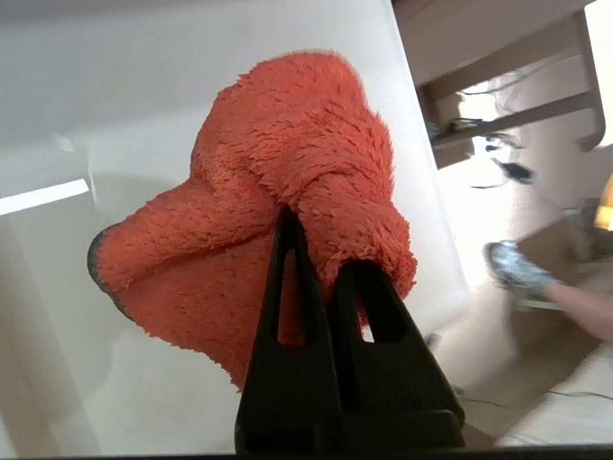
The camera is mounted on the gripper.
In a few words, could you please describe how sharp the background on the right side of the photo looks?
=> Blurry and out of focus
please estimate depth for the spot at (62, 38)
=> Approximately 272 millimetres.
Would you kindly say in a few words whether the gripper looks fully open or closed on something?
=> Closed on something
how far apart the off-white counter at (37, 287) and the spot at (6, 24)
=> About 174 millimetres apart.
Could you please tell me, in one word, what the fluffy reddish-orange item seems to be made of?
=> Fabric
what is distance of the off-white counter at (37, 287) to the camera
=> About 264 millimetres.
